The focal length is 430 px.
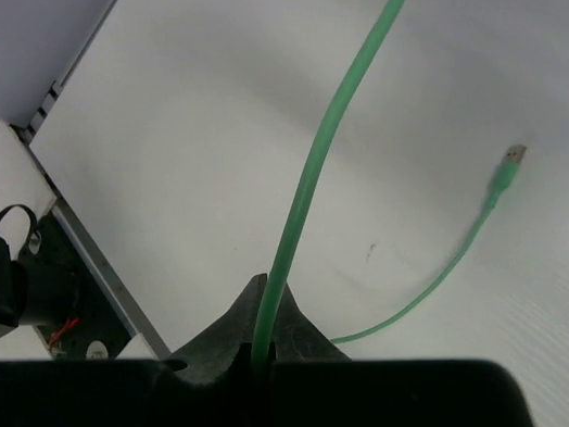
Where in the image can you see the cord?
[328,126]

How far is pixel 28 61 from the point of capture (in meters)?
0.562

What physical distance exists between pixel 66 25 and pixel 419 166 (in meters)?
0.504

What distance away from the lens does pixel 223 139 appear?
1.295 feet

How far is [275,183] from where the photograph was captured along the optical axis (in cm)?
35.9

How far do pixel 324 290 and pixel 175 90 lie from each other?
0.840 ft

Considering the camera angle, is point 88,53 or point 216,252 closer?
point 216,252

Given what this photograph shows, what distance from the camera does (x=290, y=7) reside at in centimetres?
38.4

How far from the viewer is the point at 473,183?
0.284 m

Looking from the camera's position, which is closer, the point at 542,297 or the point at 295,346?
the point at 295,346

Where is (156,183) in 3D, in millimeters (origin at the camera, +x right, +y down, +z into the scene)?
(-126, -30, 426)

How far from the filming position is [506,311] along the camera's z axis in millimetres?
261

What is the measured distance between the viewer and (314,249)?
13.06 inches

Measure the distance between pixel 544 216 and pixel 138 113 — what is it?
386mm

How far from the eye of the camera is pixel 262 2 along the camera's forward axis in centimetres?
40.0

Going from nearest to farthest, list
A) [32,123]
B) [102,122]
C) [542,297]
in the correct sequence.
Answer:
[542,297]
[102,122]
[32,123]

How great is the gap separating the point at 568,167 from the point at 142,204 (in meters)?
0.358

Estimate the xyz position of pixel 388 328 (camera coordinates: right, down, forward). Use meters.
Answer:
(0.072, 0.080, 0.293)

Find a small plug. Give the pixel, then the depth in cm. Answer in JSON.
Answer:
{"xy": [505, 170], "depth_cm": 27.4}
